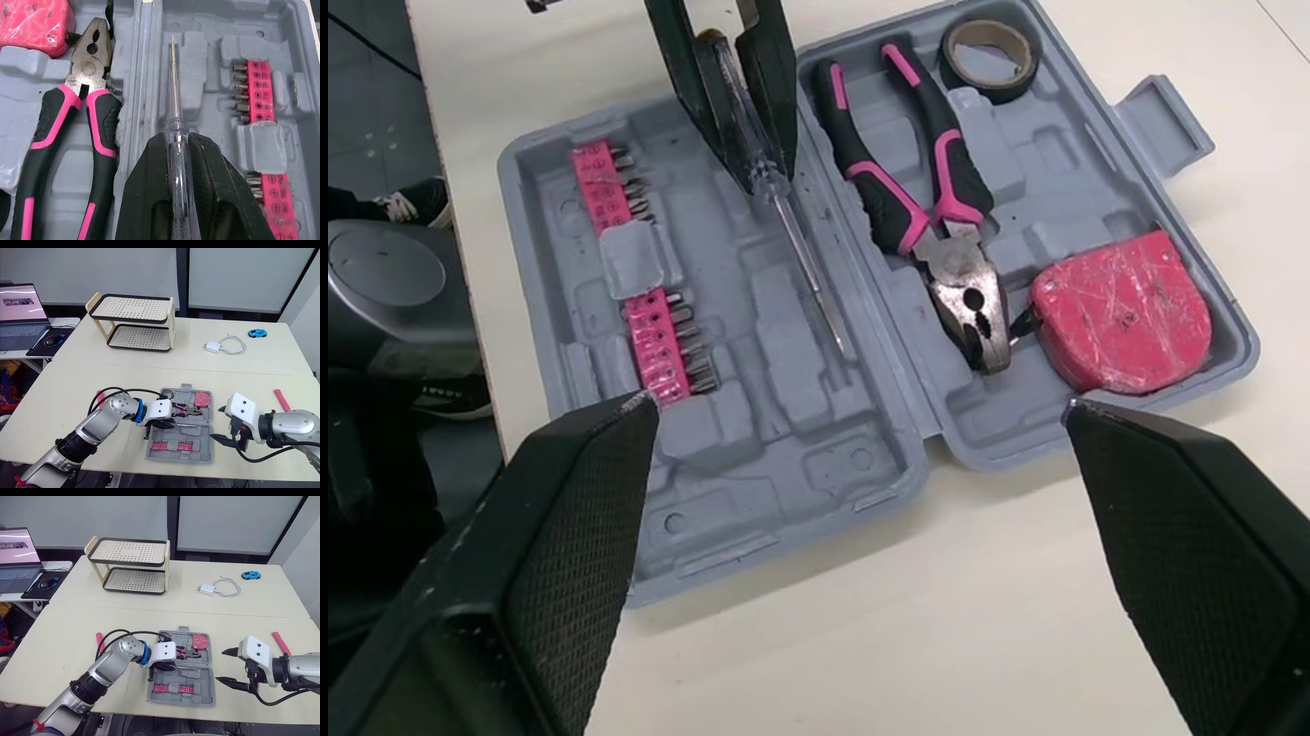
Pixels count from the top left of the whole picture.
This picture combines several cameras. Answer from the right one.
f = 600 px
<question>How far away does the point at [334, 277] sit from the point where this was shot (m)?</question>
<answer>0.306</answer>
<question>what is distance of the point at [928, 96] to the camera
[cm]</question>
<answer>24.3</answer>
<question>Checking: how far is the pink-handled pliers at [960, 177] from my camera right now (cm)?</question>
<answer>23.0</answer>
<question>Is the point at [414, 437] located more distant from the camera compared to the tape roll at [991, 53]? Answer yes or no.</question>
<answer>Yes</answer>
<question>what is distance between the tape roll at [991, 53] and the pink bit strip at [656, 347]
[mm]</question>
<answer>194</answer>
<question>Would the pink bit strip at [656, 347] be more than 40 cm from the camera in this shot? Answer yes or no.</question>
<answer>No</answer>
